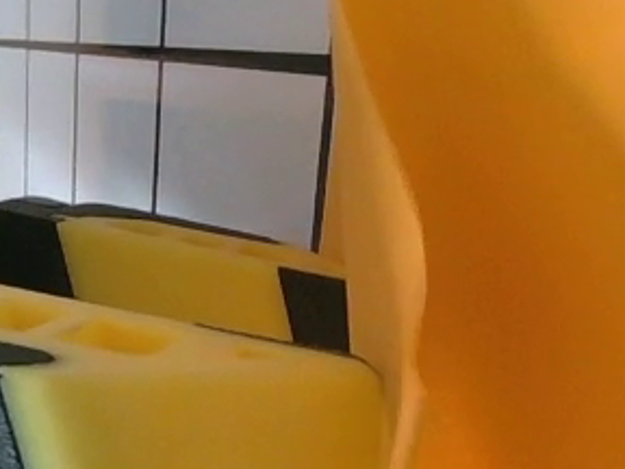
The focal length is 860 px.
Distance of the spot at (x=584, y=70) from the lens in centimetres? Answer in JSON.
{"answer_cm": 10.4}
Which object, the spot at (x=374, y=105) or the spot at (x=333, y=385), has more distance to the camera? Answer in JSON.
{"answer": "spot at (x=374, y=105)"}
closer one? the spot at (x=68, y=231) / the spot at (x=582, y=92)
Answer in JSON.
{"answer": "spot at (x=582, y=92)"}
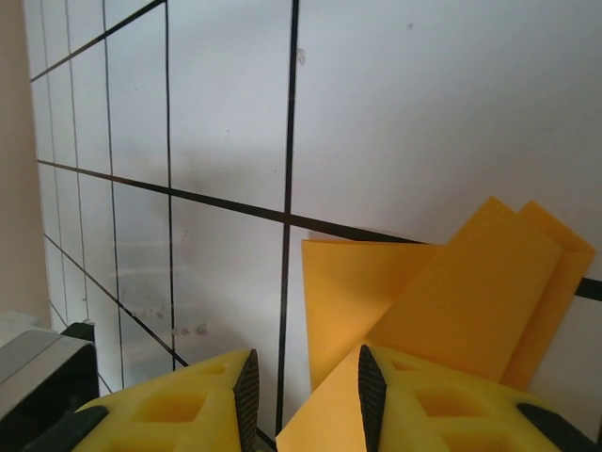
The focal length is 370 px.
Distance of the spot at (x=190, y=336) from the lens in centimetres? Answer in JSON.
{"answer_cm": 20.8}
Which object, the spot at (x=272, y=382) or the spot at (x=77, y=126), has more distance to the camera? Answer in JSON.
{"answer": "spot at (x=77, y=126)"}
closer one? the spot at (x=134, y=241) / the spot at (x=465, y=25)
Answer in JSON.
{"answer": "spot at (x=465, y=25)"}
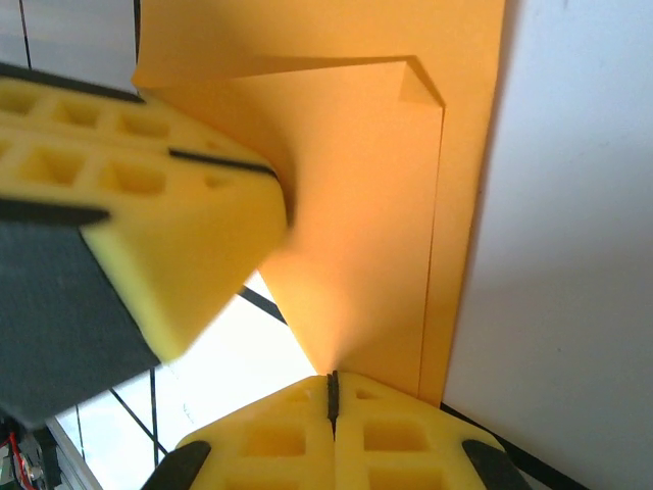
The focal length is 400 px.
Distance of the spot at (x=168, y=72) from the lens in centimetres? Answer in JSON.
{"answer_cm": 10.6}
Which object, the spot at (x=137, y=56) or the spot at (x=447, y=472), has more distance to the camera? Answer in JSON.
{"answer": "spot at (x=137, y=56)"}
closer one? the spot at (x=90, y=444) / the spot at (x=373, y=389)
Answer in JSON.
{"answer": "spot at (x=373, y=389)"}
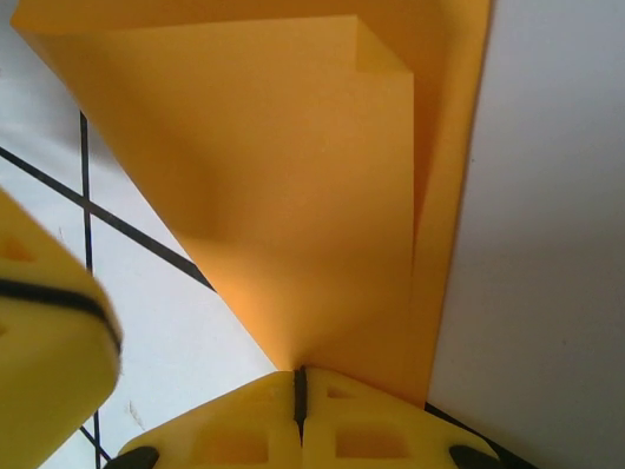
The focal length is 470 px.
Distance of the spot at (x=234, y=157) from the lens in centimetres? Answer in JSON.
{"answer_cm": 8.1}
Which object, the spot at (x=19, y=198) or the spot at (x=329, y=443), has more distance to the camera? Answer in JSON.
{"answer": "spot at (x=19, y=198)"}
